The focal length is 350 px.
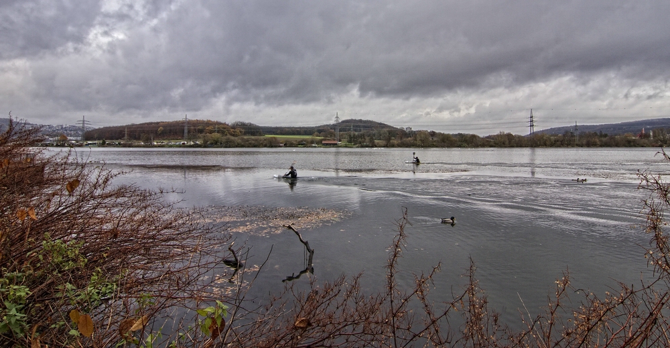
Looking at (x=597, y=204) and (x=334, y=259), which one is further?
(x=597, y=204)

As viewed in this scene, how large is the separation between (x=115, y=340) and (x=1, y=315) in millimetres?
1514

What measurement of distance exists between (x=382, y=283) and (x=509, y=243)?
7.05 m

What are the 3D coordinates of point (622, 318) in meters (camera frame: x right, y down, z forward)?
(6.98, 3.50, 8.46)

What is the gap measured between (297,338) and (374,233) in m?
11.9

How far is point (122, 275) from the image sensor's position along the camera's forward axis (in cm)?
577

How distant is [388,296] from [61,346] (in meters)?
7.50

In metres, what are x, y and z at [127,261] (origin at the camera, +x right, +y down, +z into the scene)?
(-4.00, 1.69, 6.71)

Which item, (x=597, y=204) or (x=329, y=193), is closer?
(x=597, y=204)

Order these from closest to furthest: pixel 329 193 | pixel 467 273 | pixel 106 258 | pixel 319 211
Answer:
pixel 106 258 → pixel 467 273 → pixel 319 211 → pixel 329 193

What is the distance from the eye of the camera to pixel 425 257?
12.8 meters

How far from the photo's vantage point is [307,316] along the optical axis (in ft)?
17.7

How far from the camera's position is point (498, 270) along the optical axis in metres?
11.7

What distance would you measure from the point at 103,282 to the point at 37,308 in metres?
0.92

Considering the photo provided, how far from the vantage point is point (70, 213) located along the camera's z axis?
7500 millimetres

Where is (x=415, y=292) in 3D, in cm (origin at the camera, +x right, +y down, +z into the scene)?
(123, 179, 529)

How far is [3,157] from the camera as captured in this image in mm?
10547

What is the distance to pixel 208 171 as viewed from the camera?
4831 centimetres

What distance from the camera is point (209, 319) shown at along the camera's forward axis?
3213 millimetres

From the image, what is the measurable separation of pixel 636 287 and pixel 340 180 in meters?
29.4

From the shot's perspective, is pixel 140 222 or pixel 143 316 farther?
pixel 140 222

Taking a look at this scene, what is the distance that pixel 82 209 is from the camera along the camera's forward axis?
8414 mm

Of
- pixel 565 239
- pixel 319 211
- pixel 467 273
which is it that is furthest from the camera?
pixel 319 211
